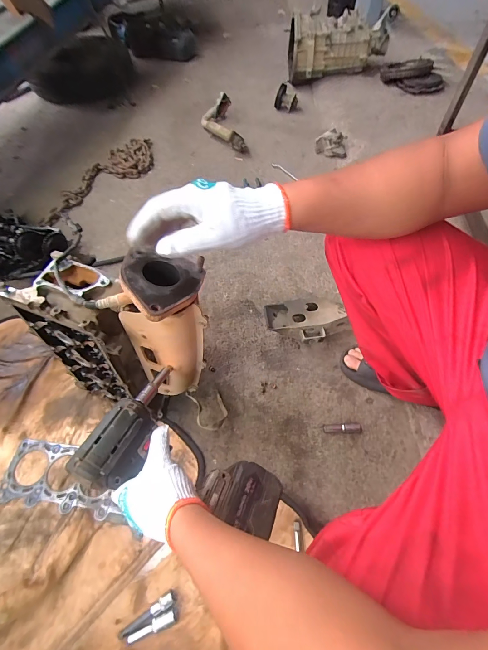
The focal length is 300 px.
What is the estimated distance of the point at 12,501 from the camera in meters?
0.595

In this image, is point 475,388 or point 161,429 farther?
point 161,429

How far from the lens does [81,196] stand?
3.894ft

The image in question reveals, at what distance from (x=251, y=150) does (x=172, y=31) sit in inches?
58.31

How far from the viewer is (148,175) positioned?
1271 mm

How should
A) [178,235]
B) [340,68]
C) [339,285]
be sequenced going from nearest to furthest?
1. [178,235]
2. [339,285]
3. [340,68]

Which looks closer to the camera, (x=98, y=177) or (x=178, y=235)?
(x=178, y=235)

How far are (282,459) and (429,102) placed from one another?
1697 millimetres

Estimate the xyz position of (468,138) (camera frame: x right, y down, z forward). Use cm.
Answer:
(23.2, -19.3, 30.5)

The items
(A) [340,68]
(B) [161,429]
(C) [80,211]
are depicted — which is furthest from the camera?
(A) [340,68]

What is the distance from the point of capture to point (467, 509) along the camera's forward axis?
284mm

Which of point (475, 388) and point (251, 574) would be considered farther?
point (475, 388)

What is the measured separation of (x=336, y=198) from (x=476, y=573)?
14.78 inches

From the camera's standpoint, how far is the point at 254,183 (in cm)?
124.4

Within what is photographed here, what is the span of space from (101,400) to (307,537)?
53.2 cm

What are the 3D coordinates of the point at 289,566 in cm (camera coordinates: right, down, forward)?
(3.6, 19.2, 23.4)

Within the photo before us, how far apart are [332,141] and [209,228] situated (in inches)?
47.42

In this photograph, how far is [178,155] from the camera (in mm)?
1313

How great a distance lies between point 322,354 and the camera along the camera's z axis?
2.538 ft

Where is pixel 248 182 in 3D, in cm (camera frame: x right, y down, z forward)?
(2.0, -58.8, 121.9)

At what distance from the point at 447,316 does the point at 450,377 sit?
82 mm

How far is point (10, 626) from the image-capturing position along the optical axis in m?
0.481

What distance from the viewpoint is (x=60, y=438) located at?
0.660m
